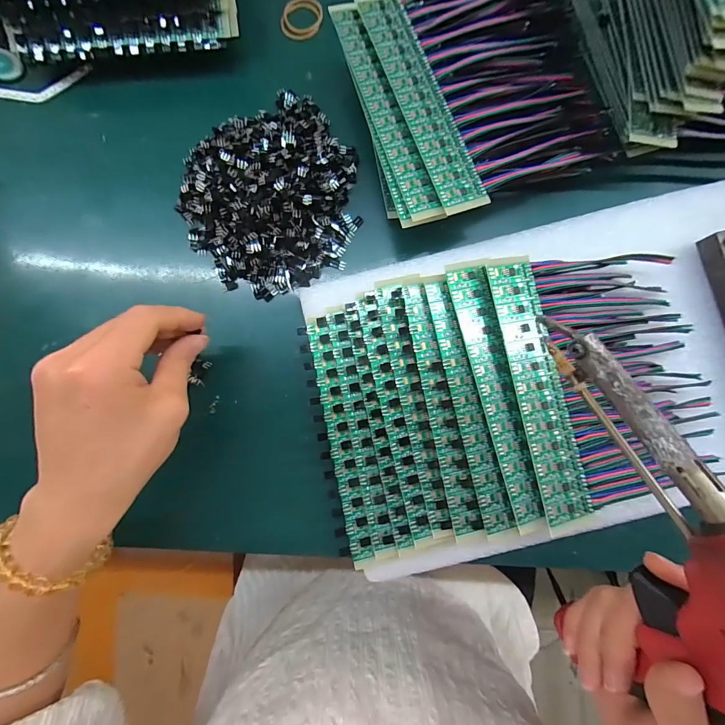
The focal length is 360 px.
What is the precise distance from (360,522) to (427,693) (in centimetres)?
10.9

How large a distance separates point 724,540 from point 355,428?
0.573ft

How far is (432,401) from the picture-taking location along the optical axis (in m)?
0.228

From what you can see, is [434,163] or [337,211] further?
[337,211]

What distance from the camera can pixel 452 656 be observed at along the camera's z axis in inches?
10.68

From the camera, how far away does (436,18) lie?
0.804ft

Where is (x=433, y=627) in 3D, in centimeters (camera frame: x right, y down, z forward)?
(5.7, 21.3, 29.5)

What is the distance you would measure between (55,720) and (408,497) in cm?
22.3

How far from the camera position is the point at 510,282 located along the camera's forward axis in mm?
223

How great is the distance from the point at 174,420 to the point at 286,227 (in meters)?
0.152

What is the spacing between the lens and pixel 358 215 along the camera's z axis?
273mm

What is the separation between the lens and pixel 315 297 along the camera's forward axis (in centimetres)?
25.9

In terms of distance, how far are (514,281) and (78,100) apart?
0.368m

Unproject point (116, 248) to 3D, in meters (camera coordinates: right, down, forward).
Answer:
(-0.190, -0.088, 0.277)

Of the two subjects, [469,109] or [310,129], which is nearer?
[469,109]

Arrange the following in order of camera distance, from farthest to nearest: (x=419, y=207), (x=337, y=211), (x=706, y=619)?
(x=337, y=211), (x=419, y=207), (x=706, y=619)

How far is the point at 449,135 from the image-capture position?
0.238 meters

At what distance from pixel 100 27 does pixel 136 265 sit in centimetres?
17.8

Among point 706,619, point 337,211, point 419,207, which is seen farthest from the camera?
point 337,211

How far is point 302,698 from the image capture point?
0.223 m

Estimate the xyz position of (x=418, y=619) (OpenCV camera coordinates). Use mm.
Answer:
(46, 208, 298)

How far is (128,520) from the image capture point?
0.236 m

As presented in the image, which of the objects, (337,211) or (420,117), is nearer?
(420,117)
